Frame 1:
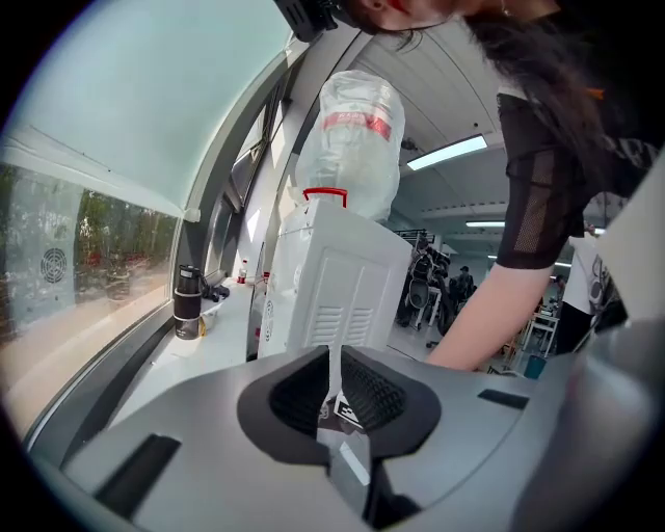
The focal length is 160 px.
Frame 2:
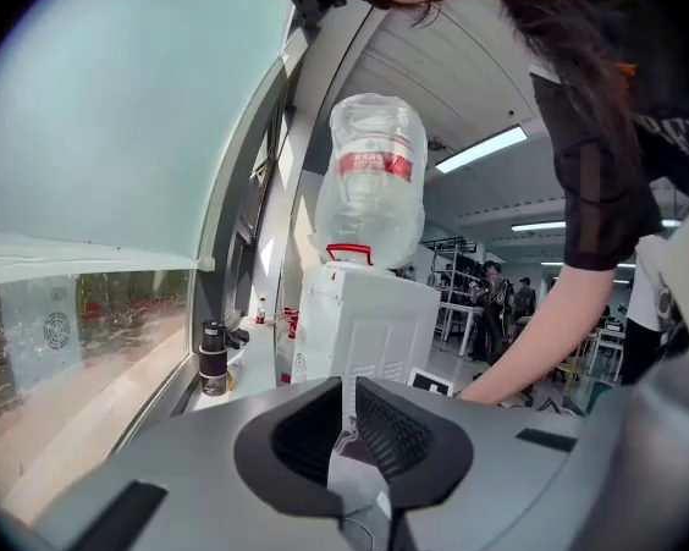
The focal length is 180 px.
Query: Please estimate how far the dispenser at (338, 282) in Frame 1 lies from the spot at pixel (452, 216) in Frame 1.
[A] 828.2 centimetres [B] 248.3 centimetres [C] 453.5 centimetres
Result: C
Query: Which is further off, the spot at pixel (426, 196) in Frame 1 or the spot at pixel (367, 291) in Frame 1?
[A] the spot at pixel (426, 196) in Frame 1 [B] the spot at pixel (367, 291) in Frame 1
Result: A
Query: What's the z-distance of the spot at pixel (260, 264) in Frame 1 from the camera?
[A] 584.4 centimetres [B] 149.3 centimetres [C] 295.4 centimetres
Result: B
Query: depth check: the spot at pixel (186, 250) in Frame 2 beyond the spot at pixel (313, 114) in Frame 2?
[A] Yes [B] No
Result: B
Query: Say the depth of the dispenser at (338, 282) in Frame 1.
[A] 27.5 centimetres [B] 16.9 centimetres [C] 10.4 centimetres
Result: A
